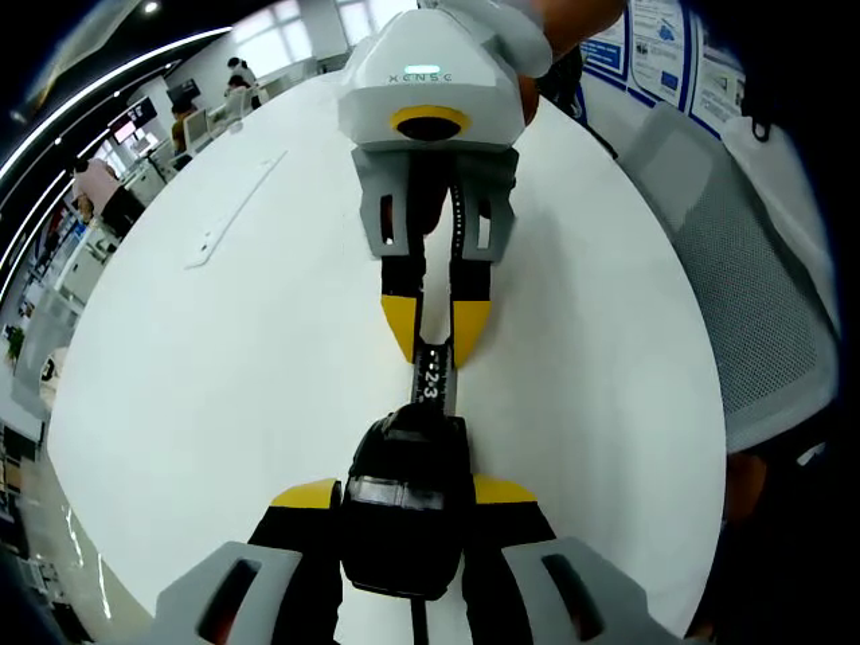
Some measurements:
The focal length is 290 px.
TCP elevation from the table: 49 millimeters
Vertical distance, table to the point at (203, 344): 0 millimeters
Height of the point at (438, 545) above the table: 86 millimeters
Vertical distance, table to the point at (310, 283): 0 millimeters
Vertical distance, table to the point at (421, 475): 86 millimeters
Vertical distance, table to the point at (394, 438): 83 millimeters
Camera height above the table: 178 millimeters
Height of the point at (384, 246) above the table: 71 millimeters
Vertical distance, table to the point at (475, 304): 46 millimeters
